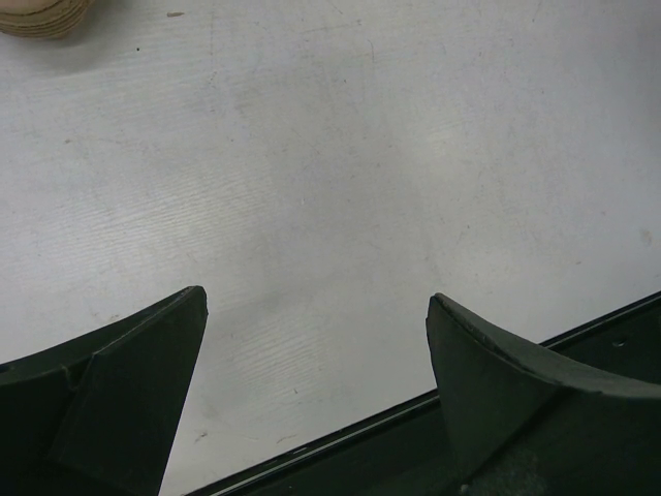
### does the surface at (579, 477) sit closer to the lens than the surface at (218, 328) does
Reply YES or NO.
YES.

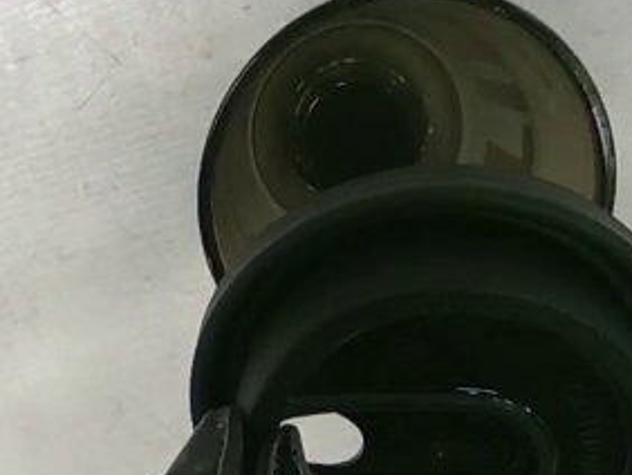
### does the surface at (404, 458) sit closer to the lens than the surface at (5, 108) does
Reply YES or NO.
YES.

